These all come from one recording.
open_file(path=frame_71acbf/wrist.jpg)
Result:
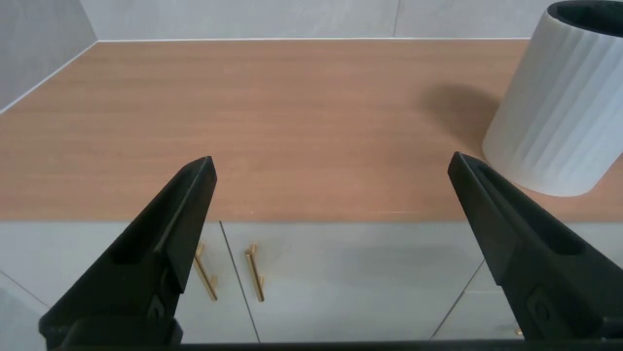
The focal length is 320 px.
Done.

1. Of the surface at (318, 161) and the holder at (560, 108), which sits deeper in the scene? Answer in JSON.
{"answer": "surface at (318, 161)"}
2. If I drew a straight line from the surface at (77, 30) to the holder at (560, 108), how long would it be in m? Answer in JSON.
{"answer_m": 0.940}
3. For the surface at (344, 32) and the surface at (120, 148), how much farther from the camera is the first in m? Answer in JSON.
{"answer_m": 0.312}
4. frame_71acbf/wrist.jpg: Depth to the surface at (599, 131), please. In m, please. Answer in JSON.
{"answer_m": 0.324}
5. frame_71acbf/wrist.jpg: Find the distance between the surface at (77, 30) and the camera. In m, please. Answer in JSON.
{"answer_m": 0.728}
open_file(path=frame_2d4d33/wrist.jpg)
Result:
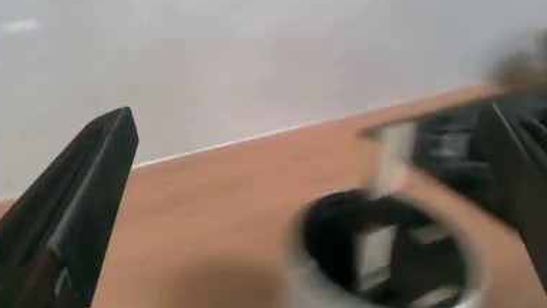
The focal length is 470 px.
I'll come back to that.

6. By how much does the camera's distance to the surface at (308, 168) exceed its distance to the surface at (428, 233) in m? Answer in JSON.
{"answer_m": 0.412}
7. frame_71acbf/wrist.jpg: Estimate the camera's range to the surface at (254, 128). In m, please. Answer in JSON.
{"answer_m": 0.504}
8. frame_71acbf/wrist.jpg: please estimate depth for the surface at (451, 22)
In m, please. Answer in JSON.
{"answer_m": 0.768}
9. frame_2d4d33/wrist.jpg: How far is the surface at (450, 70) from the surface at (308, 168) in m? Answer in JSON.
{"answer_m": 0.511}
